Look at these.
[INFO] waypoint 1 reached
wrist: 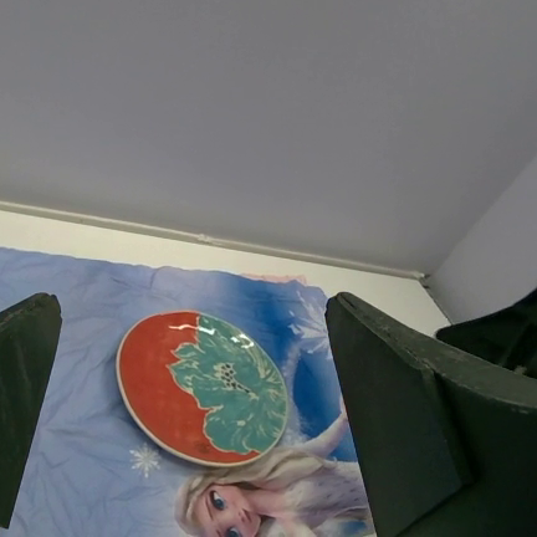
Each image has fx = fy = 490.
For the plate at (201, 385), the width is 21.3 centimeters.
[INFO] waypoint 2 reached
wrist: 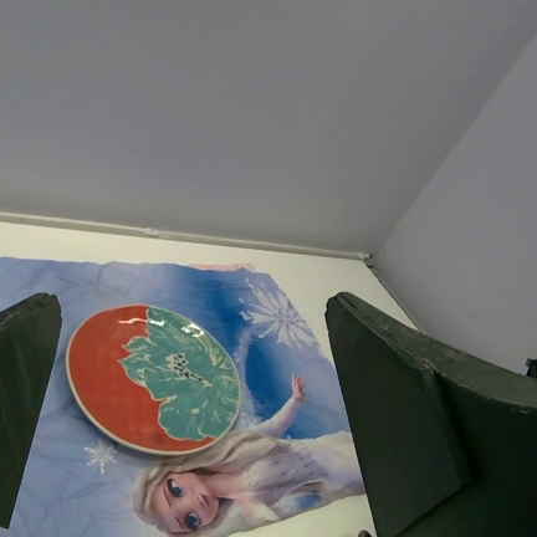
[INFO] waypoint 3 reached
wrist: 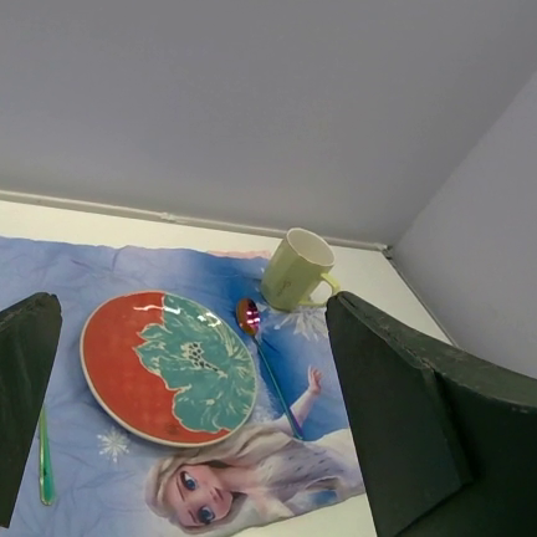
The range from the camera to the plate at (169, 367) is 57.1 centimeters.
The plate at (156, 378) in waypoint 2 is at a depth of 58.4 centimeters.
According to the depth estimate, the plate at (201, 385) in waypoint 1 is 58.1 centimeters from the camera.
